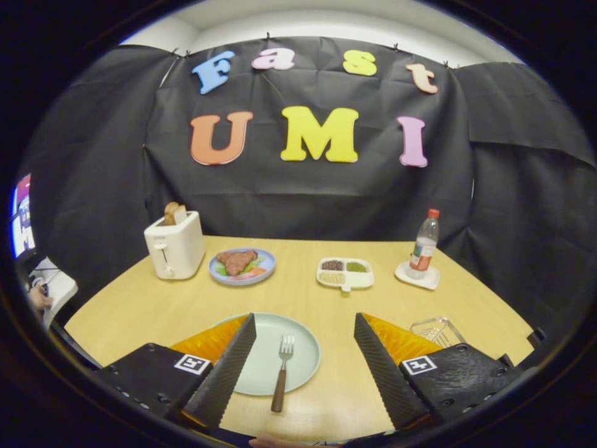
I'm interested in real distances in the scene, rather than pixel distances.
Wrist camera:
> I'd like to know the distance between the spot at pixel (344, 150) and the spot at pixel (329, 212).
Roughly 342 mm
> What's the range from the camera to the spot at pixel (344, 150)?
Roughly 853 mm
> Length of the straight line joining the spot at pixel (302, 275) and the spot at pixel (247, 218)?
Roughly 499 mm
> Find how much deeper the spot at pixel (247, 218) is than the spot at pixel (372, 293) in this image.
Roughly 479 mm
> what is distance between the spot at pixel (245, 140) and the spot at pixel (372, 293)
Roughly 862 mm
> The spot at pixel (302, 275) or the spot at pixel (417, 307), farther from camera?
The spot at pixel (302, 275)
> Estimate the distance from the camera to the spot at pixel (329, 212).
Roughly 931 mm
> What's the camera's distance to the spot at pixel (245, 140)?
Roughly 829 mm
